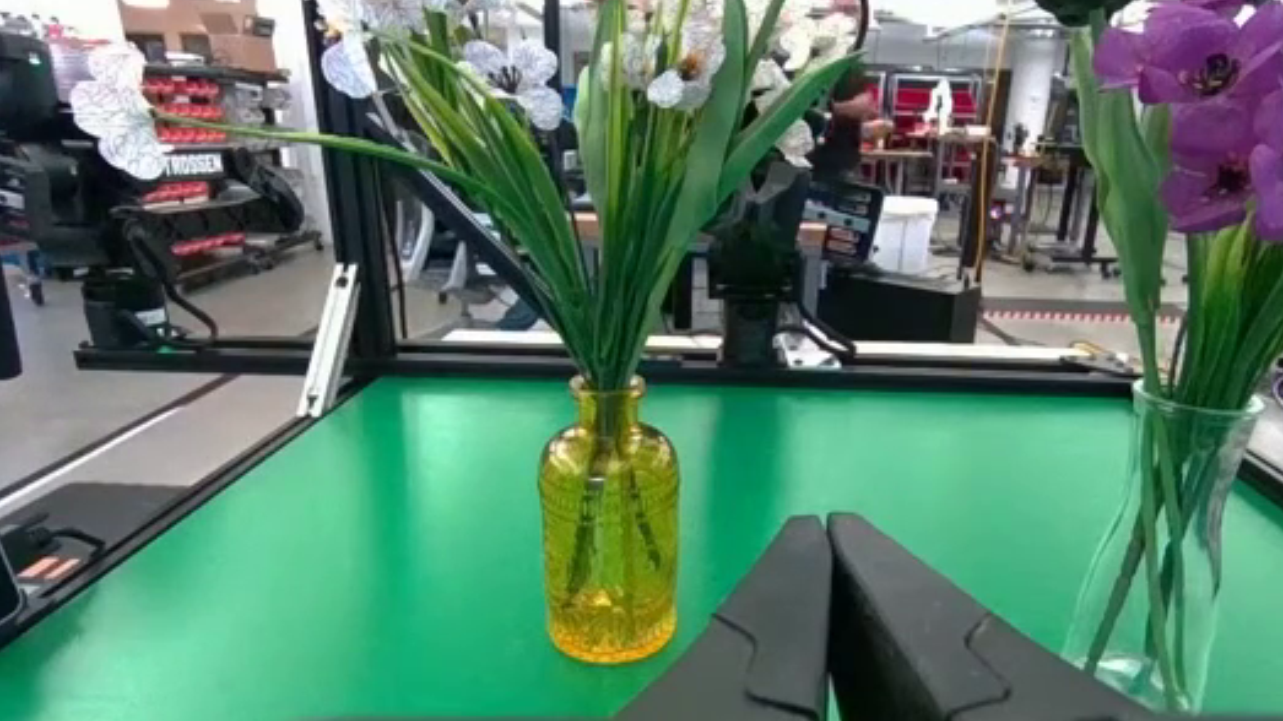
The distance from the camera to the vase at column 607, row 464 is 0.334 m.
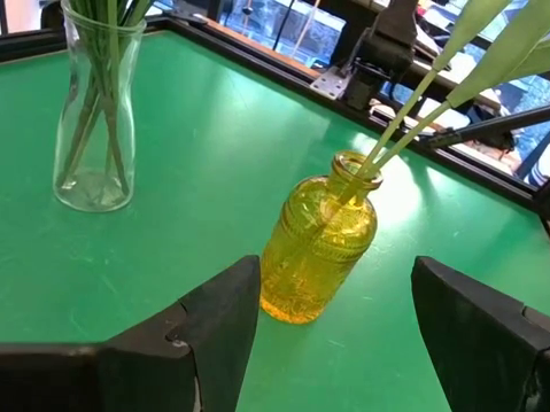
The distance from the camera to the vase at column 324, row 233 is 0.227 m.
